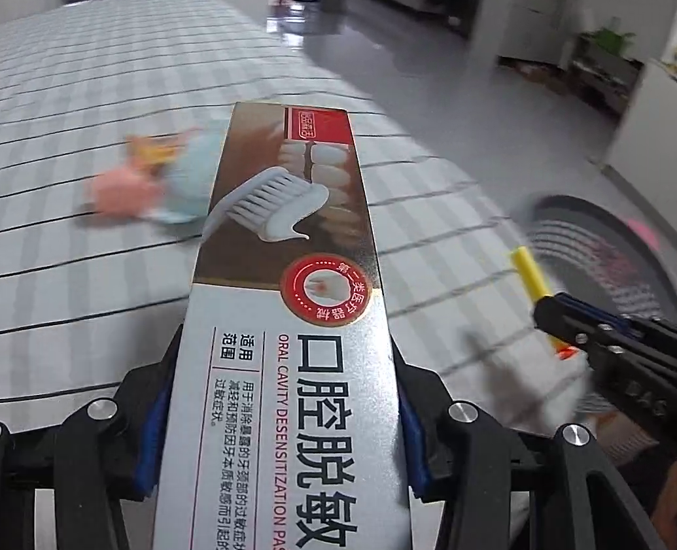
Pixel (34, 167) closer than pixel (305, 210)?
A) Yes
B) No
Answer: B)
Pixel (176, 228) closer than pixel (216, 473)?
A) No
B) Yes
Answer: A)
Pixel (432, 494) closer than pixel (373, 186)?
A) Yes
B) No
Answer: A)
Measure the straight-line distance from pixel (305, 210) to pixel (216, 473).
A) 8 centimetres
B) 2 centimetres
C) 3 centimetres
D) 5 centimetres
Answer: A)
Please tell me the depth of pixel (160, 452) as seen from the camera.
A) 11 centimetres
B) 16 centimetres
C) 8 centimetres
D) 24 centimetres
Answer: C)
